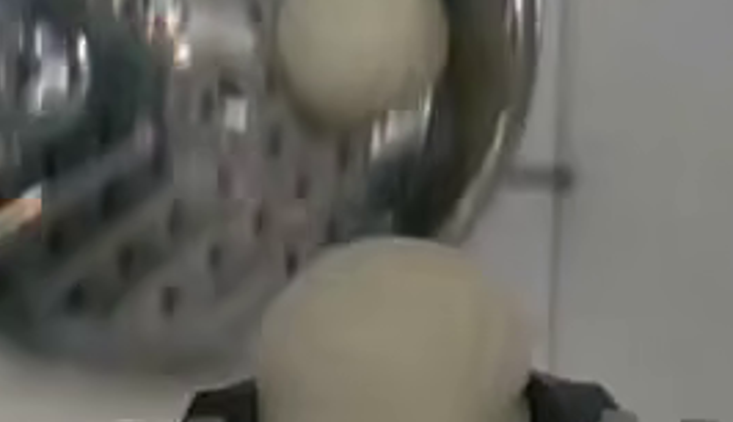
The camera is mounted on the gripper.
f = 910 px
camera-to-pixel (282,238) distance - 38 centimetres
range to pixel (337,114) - 38 centimetres
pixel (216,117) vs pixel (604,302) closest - pixel (216,117)
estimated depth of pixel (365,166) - 39 centimetres
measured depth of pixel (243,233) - 38 centimetres
